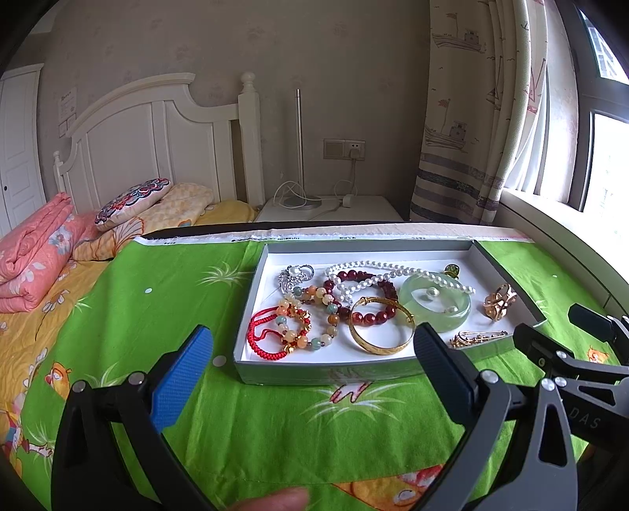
What's the camera's distance to pixel (344, 102)? A rough figure will do. Reply in plain English.
Close to 83 cm.
I want to know how far pixel (471, 370) is from the camera. A rough figure will do. Reply in plain English.
7 cm or so.
Depth estimate for pixel (238, 159), please. A rough figure will do. Reply in plain English.
Roughly 93 cm.
How far does pixel (183, 275) sit from pixel (285, 380)? A rough figure will do. Reply in plain English.
The distance is about 21 cm.
